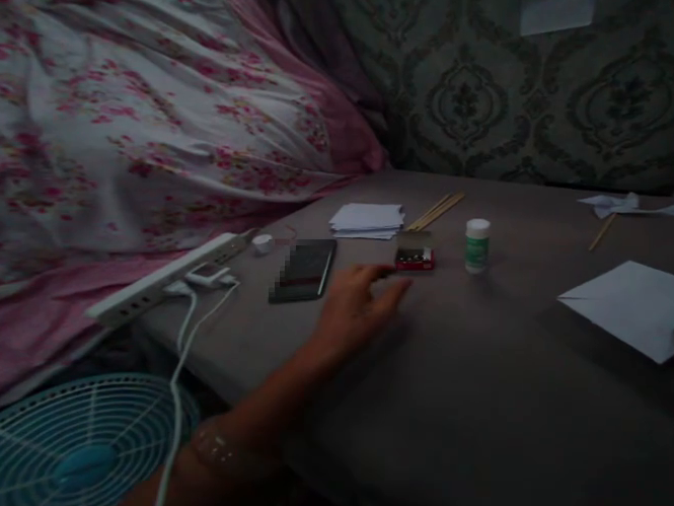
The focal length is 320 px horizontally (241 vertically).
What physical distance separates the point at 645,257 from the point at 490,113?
0.575m

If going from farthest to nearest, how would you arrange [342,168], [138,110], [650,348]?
[342,168], [138,110], [650,348]

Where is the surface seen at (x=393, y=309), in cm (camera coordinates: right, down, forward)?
(5.7, 7.4, 32.5)

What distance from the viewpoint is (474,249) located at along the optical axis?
38.6 centimetres

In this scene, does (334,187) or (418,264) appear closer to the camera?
(418,264)

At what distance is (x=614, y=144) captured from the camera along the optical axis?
1.893ft

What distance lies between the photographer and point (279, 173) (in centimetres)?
68.3

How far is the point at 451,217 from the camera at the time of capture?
56.1 cm

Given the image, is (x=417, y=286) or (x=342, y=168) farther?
(x=342, y=168)

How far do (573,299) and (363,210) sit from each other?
0.434m

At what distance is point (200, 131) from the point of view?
65.5 cm

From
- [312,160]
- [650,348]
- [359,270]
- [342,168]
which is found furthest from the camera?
[342,168]

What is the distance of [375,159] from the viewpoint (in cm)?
85.9

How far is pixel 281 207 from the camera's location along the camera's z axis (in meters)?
0.694

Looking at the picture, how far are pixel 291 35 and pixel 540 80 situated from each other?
573 mm

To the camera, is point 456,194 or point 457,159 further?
point 457,159

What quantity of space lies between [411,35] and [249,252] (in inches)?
29.06

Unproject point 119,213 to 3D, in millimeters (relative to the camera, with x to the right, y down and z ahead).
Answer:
(-335, -86, 609)

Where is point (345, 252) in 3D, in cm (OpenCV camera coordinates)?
(1.5, -0.2, 53.2)

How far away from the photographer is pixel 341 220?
23.93 inches

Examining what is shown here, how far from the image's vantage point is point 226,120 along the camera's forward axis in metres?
0.653

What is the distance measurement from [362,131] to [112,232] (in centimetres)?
56.3

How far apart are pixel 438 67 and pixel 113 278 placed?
2.824 ft
